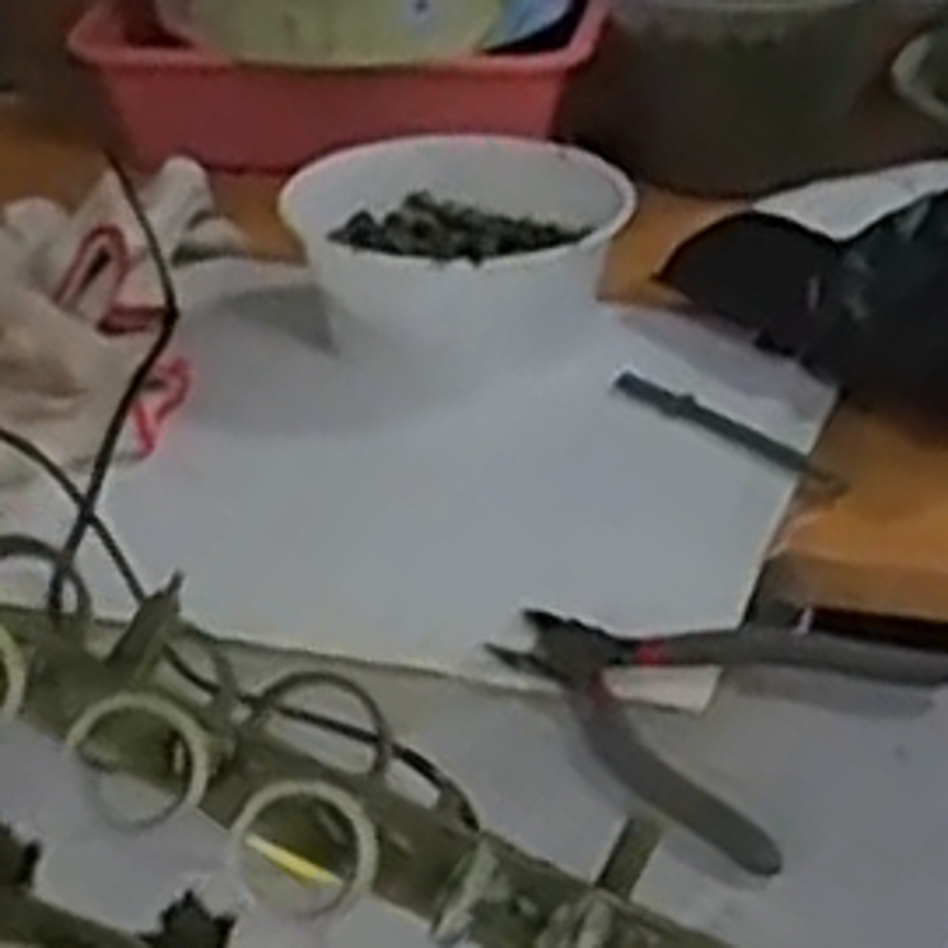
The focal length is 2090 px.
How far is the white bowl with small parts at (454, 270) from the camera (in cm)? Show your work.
Edge pixels: (278, 208), (636, 208)
Actual size ≈ 17.5 cm
Apparent size = 636 − 278 = 358 px
Depth = focal length × actual size / apparent size = 2090 × 17.5 / 358 = 102.2 cm
